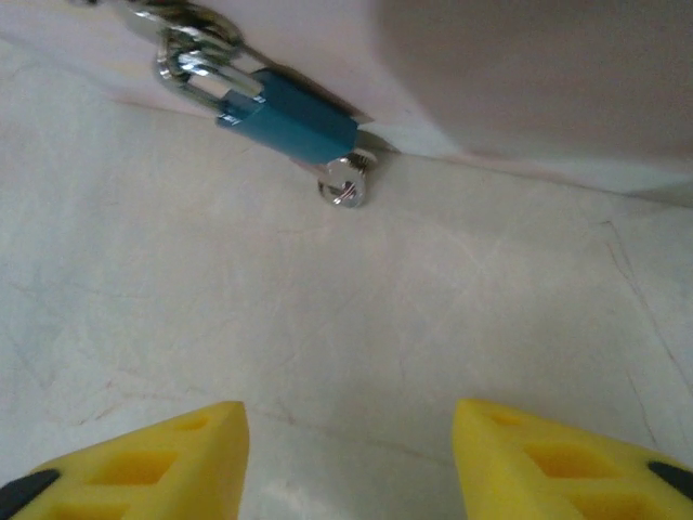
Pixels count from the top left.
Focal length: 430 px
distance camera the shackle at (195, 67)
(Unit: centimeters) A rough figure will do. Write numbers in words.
Eight centimetres
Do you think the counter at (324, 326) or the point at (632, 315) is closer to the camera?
The point at (632, 315)
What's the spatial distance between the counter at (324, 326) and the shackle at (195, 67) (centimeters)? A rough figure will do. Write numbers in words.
Seven centimetres
